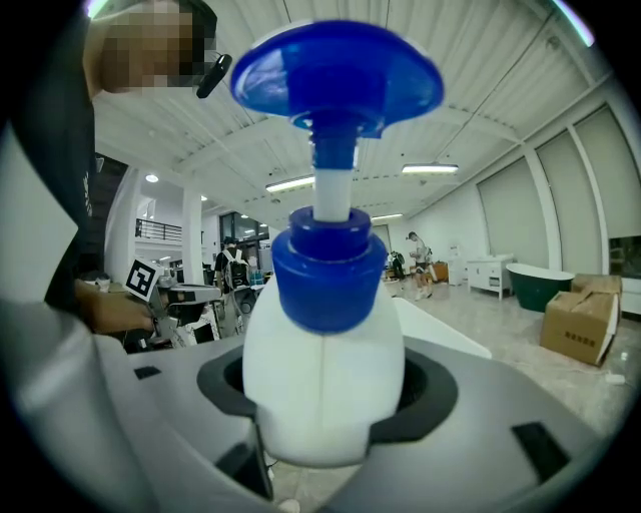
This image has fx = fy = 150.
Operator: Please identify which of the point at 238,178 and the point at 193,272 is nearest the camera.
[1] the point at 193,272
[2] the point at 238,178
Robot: [1]
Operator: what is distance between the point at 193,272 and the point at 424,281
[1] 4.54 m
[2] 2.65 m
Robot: [1]
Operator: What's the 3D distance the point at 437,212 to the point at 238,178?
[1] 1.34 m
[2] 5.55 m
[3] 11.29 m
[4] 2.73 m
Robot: [2]
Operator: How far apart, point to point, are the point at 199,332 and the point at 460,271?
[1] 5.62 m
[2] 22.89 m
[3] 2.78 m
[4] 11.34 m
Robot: [1]
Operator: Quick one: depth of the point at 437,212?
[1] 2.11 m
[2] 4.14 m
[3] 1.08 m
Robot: [2]
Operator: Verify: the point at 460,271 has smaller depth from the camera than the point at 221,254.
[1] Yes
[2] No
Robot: [2]
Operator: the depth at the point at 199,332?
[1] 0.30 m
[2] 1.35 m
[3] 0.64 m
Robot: [2]
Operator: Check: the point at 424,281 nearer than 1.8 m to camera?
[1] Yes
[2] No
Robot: [2]
